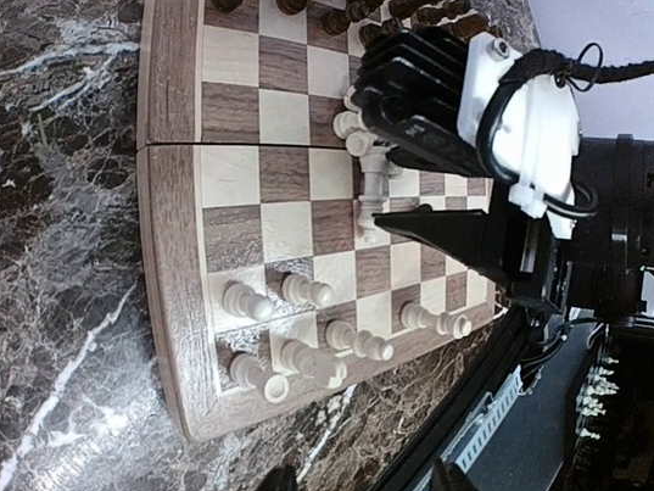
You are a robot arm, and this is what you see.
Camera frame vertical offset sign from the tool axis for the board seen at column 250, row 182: Up.
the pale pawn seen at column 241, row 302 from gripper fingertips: 11.1 cm.
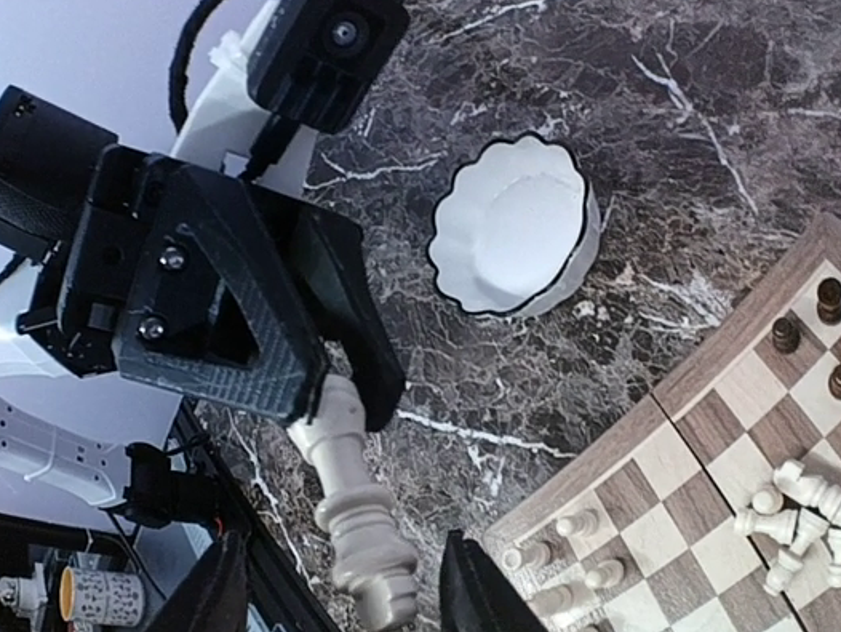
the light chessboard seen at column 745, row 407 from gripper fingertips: 24.1 cm.
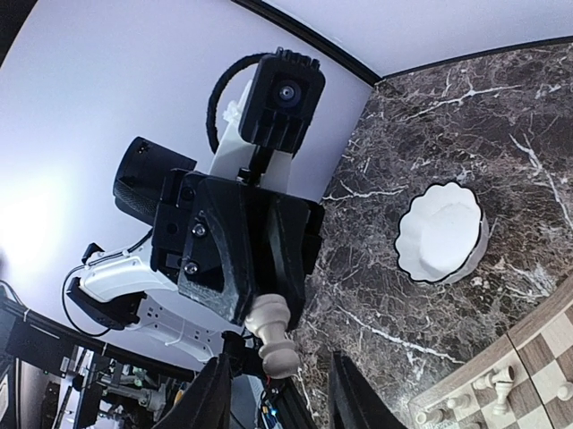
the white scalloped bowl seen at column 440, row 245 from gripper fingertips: 35.6 cm.
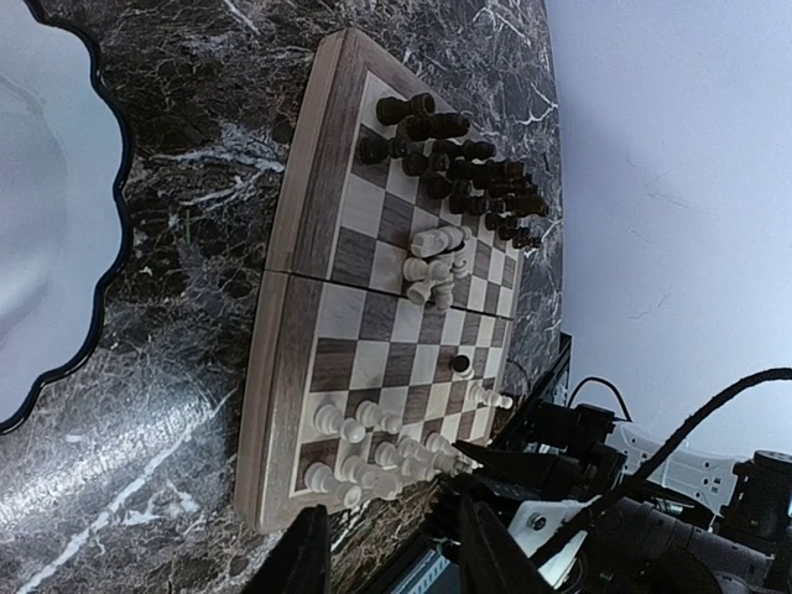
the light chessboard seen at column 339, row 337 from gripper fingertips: 14.3 cm.
